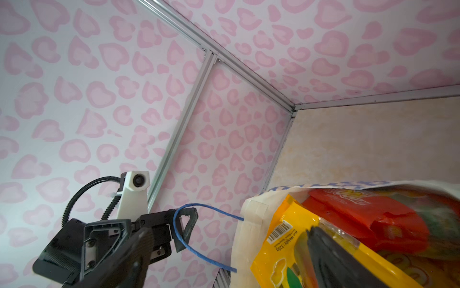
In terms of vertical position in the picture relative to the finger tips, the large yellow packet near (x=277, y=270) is further down.
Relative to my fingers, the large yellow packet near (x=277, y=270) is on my right.
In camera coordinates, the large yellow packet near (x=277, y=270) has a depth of 217 mm.
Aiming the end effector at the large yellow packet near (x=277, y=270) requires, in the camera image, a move down.
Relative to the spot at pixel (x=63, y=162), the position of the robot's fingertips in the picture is lower.
